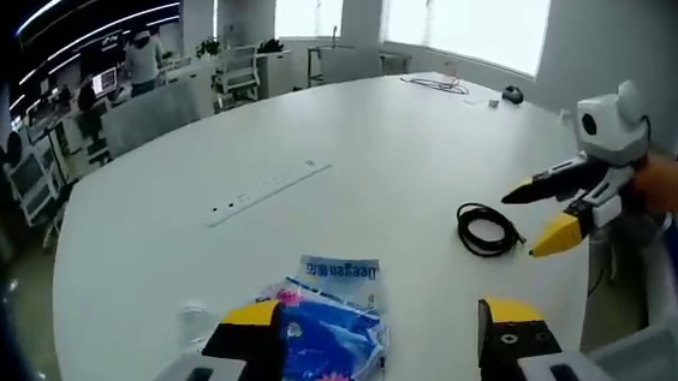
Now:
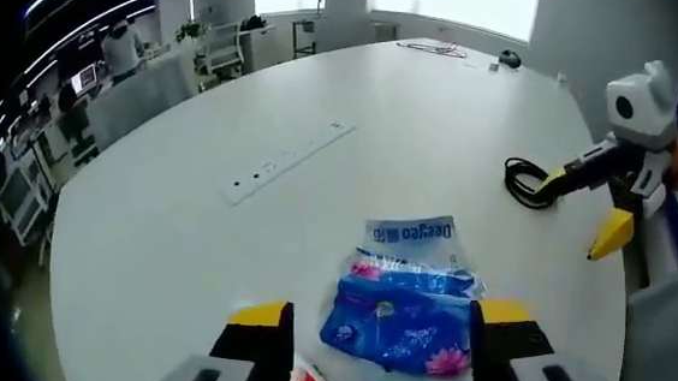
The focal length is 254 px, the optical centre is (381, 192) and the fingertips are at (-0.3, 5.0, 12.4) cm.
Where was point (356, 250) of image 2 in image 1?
[286, 279]
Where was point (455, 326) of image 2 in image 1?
[347, 356]
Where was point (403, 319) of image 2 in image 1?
[309, 341]
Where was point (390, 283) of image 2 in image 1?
[302, 310]
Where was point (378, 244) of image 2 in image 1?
[308, 276]
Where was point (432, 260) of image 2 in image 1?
[352, 297]
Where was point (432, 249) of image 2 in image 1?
[356, 287]
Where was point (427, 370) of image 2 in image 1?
out of view
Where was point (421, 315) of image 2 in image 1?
[323, 342]
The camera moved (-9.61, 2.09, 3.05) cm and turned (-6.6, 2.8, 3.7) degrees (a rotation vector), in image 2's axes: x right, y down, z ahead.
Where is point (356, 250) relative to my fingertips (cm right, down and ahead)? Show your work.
Match in image 1: (286, 279)
Lens distortion: too large to triangulate
Depth ≈ 25.1 cm
Right of the camera ≈ -2.6 cm
Down from the camera ≈ 5.9 cm
Offset = (right, down, depth) - fingertips = (-2.6, 5.9, 25.1) - (-0.3, 5.0, 12.4) = (-2.3, 0.9, 12.7) cm
Would the fingertips close on that exact spot? no
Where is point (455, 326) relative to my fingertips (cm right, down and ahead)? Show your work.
Match in image 1: (347, 356)
Lens distortion: too large to triangulate
Depth ≈ 18.8 cm
Right of the camera ≈ 6.3 cm
Down from the camera ≈ 11.4 cm
Offset = (right, down, depth) - fingertips = (6.3, 11.4, 18.8) - (-0.3, 5.0, 12.4) = (6.6, 6.4, 6.4) cm
Would the fingertips close on that exact spot? no
